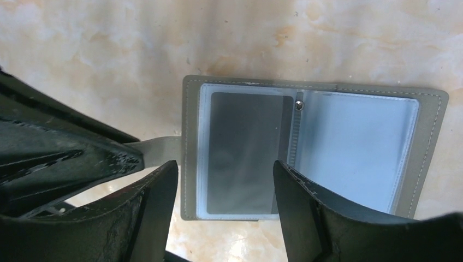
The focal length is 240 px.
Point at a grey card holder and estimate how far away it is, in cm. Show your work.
Location: (352, 133)
Edge pixels: (181, 147), (431, 156)
Size in pixels = √((431 − 181)² + (156 − 147)²) = 250 px
True size ≈ 16.0 cm
Depth = focal length × true size ÷ size in pixels = 240 × 16.0 ÷ 250 = 15.4 cm
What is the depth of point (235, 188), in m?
0.169
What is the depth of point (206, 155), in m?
0.164
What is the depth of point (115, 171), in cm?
14.0
